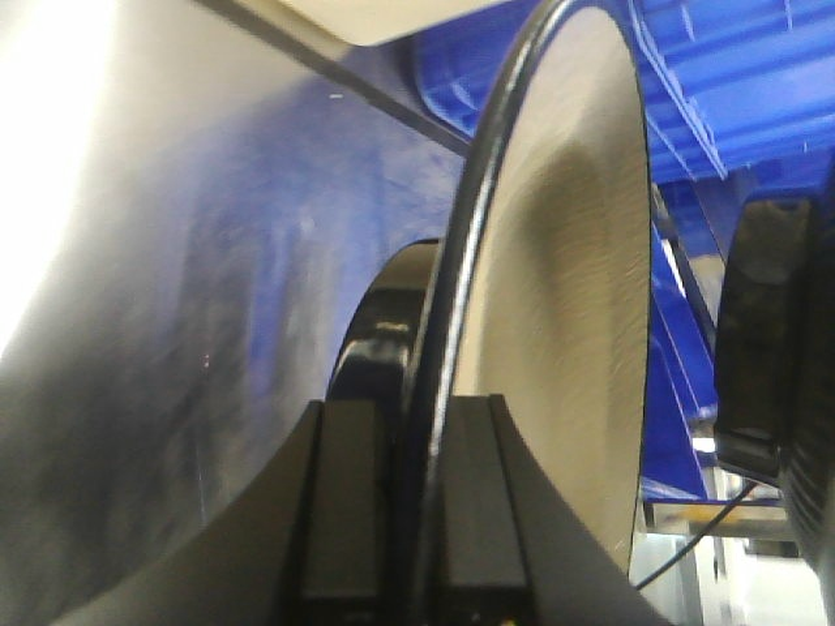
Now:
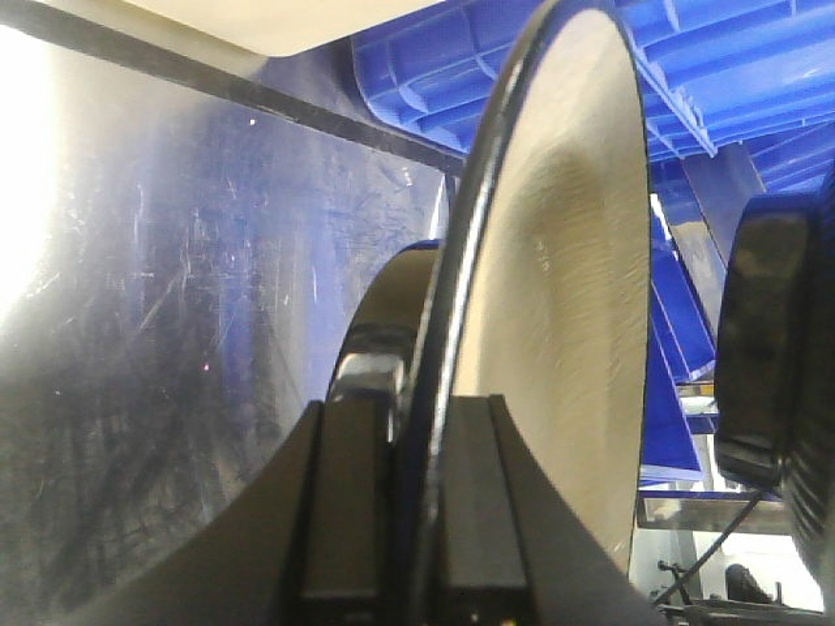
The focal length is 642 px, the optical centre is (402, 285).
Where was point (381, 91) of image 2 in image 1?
[436, 86]
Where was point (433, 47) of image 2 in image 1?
[486, 48]
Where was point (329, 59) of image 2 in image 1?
[395, 56]
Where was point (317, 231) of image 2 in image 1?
[379, 198]
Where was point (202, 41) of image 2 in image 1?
[302, 24]
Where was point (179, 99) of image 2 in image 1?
[282, 69]
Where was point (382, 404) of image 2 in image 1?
on the gripper
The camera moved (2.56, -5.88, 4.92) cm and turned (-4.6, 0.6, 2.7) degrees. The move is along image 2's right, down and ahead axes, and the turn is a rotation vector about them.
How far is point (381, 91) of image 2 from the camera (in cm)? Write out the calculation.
Same point in image 1: (436, 86)
Lens distortion: small
Without the rotation = (436, 86) rotated by (4.6, -0.6, -2.7) degrees = (419, 27)
Disparity in y = 27 − 91 = -64 px
Pixels from centre = 27 − 285 = -258 px
Depth = (focal length × move down − pixels from centre × move ahead) ÷ disparity = (642 × (-5.88) − (-258) × 4.92) ÷ (-64) = (-3774.96 − (-1269.36)) ÷ (-64) = -2505.6 ÷ (-64) = 39.1 cm
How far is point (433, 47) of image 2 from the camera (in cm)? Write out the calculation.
Same point in image 1: (486, 48)
Lens distortion: small
Without the rotation = (486, 48) rotated by (4.6, -0.6, -2.7) degrees = (469, -16)
Disparity in y = -16 − 47 = -63 px
Pixels from centre = -16 − 285 = -301 px
Depth = (focal length × move down − pixels from centre × move ahead) ÷ disparity = (642 × (-5.88) − (-301) × 4.92) ÷ (-63) = (-3774.96 − (-1480.92)) ÷ (-63) = -2294.04 ÷ (-63) = 36.4 cm
